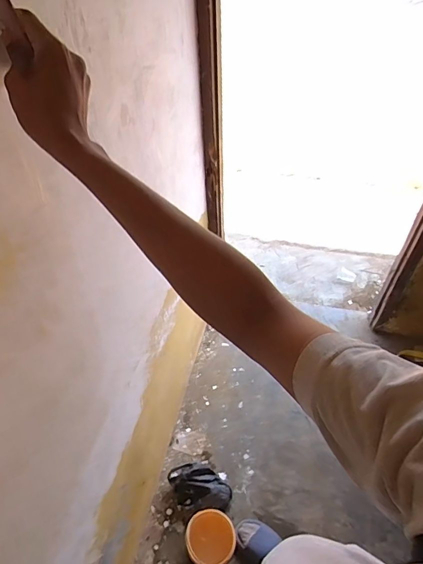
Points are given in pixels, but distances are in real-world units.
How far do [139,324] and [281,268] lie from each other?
4.402 feet

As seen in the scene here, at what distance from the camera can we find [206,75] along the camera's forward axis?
116.4cm

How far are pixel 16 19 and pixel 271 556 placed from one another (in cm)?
77.9

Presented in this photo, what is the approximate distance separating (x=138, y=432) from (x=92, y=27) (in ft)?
3.479

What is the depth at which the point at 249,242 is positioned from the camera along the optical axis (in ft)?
7.737

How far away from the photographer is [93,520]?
93.9 centimetres

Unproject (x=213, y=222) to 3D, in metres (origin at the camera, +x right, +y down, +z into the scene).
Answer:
(0.010, -0.252, 1.622)

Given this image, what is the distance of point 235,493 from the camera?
1528 millimetres

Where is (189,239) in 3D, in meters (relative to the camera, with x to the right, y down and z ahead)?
(-0.023, -0.044, 0.395)

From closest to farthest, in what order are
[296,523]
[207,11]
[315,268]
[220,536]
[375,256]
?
[207,11] → [220,536] → [296,523] → [315,268] → [375,256]

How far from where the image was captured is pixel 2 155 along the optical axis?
0.474 m

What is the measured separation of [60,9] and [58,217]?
0.287m

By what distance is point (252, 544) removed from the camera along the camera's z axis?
137.7 cm

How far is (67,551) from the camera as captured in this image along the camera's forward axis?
0.823 meters

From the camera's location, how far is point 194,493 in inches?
57.61

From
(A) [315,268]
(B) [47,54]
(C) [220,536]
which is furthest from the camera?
(A) [315,268]

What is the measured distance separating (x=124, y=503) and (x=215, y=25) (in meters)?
1.439

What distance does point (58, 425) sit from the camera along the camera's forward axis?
28.30 inches

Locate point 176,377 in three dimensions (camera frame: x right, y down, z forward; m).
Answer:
(-0.159, 0.433, 1.723)

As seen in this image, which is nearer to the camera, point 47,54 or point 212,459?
point 47,54

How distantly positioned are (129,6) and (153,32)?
0.133 meters

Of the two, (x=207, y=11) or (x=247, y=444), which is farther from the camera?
(x=247, y=444)

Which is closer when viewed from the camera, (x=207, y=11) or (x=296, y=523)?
(x=207, y=11)
